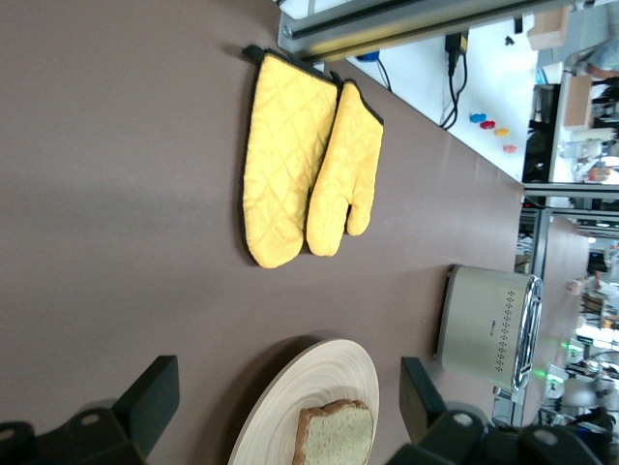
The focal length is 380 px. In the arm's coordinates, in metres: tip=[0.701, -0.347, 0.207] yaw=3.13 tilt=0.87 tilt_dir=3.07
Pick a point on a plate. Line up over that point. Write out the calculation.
Plate: at (309, 397)
Spot straight below the gripper: (98, 294)
Gap right in the picture ~ 0.242 m
Gap up in the picture ~ -0.200 m
Picture right, in the arm's axes = (cos(yaw), sin(yaw)) = (cos(3.13), sin(3.13)) = (-1.000, 0.012)
Picture up, in the arm's axes = (-sin(yaw), cos(yaw)) = (-0.012, -1.000)
Move = gap right * picture right + gap up * picture up = 0.242 * (-1.000, 0.012) + (-0.200) * (-0.012, -1.000) = (-0.240, 0.203) m
New position = tip + move = (0.701, -0.347) + (-0.240, 0.203) = (0.461, -0.144) m
Distance to move = sqrt((-0.240)**2 + 0.203**2) = 0.314 m
Already lined up (within 0.02 m)? 0.314 >= 0.02, so no
